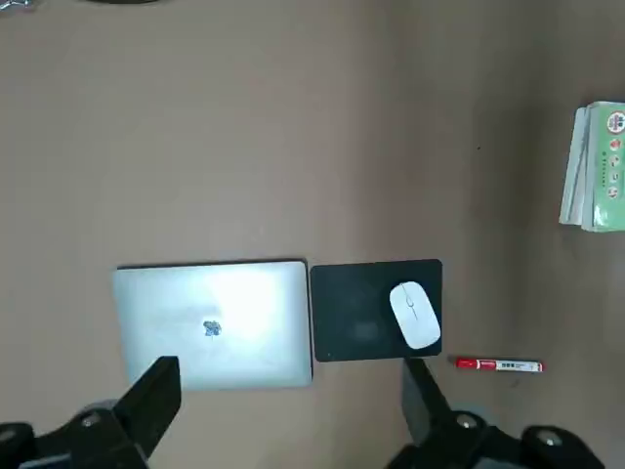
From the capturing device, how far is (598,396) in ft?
2.088

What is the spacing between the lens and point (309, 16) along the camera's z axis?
53.4cm

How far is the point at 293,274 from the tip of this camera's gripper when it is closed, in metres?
0.436

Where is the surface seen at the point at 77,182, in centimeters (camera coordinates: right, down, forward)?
(-36.1, -8.8, 57.4)

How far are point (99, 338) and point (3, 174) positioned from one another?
29.2 cm

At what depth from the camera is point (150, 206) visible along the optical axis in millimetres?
581

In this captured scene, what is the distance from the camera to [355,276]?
0.598 meters

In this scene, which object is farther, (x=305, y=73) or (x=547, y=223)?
(x=547, y=223)

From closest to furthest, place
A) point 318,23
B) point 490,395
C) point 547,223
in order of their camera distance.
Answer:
1. point 318,23
2. point 547,223
3. point 490,395

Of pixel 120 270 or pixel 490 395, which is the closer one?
pixel 120 270

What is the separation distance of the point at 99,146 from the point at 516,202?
0.640 m

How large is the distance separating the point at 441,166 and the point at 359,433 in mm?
465

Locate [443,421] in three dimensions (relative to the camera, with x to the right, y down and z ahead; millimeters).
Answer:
(34, 47, 98)

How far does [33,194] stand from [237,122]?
1.100 feet

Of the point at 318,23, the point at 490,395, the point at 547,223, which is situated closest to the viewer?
the point at 318,23

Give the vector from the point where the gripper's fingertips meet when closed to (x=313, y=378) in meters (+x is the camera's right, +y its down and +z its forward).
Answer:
(0.008, 0.180, 0.474)

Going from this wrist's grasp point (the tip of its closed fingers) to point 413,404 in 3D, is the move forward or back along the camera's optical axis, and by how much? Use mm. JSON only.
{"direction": "back", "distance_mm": 35}

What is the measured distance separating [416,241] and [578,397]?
1.293ft

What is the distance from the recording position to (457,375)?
24.78 inches

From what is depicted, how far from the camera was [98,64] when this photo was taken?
0.545 meters

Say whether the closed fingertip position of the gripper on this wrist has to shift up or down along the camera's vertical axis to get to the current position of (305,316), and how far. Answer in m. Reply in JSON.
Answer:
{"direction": "down", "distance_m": 0.071}

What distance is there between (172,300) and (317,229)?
10.07 inches

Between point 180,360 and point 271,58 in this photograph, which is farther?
point 180,360

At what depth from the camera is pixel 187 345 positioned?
61.0cm

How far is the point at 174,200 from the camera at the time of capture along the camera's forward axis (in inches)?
22.81

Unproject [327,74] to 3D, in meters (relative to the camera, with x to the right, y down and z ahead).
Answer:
(0.019, -0.240, 0.548)

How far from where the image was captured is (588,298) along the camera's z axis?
0.607 metres
